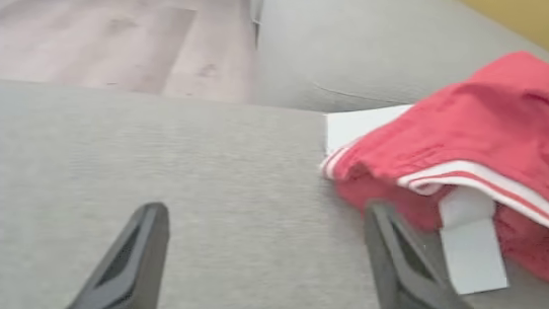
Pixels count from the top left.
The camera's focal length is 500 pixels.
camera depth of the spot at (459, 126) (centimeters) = 24
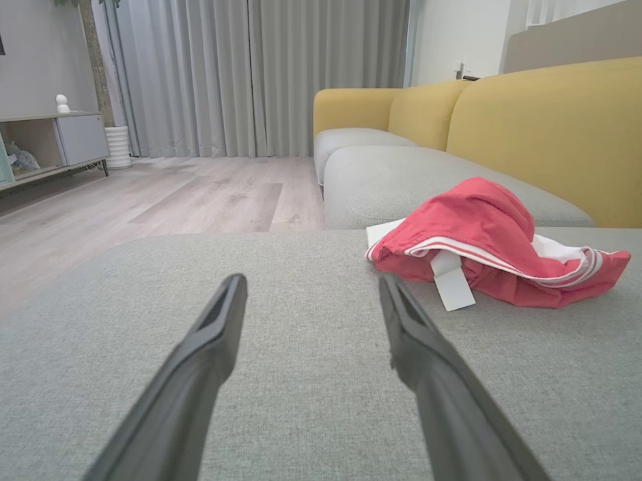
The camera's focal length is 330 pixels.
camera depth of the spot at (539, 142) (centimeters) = 102
